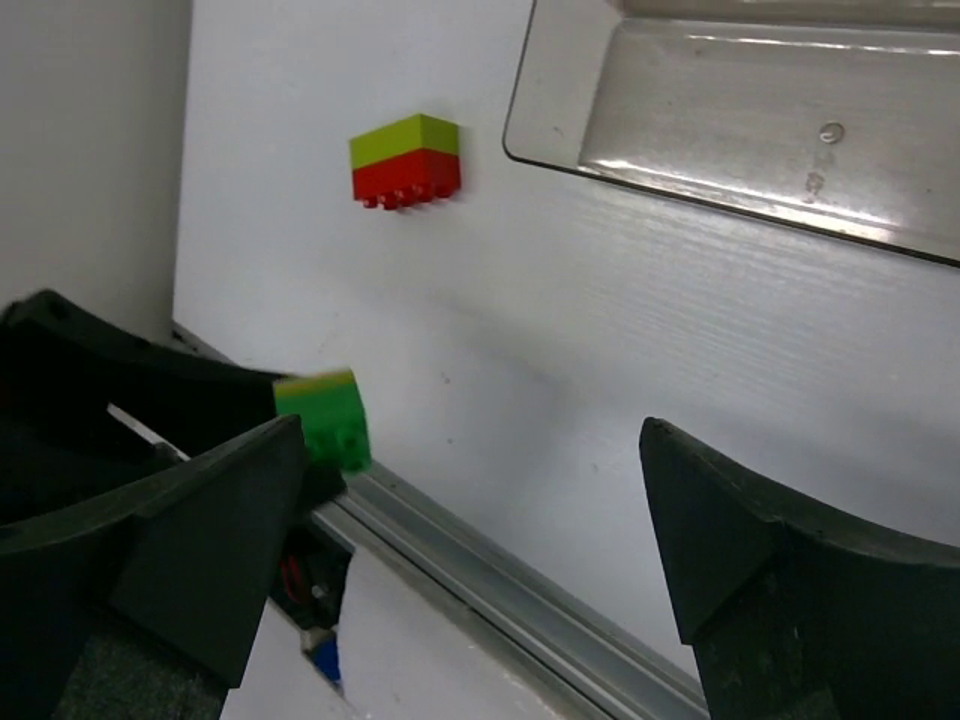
Query: In OpenGL-style texture coordinates with v = 0 at the bottom of the image, which has the greater v, the green lego @ column 327, row 404 or the green brick @ column 422, row 131?
Result: The green brick
Query: Which side of the photo, top or bottom, should a crop start from so that the green brick @ column 422, row 131 disappears before the green lego @ column 327, row 404?
Result: Top
Query: Should the gripper head right in the camera's view if it wants to get sideways closer to the green lego @ column 327, row 404?
Result: No
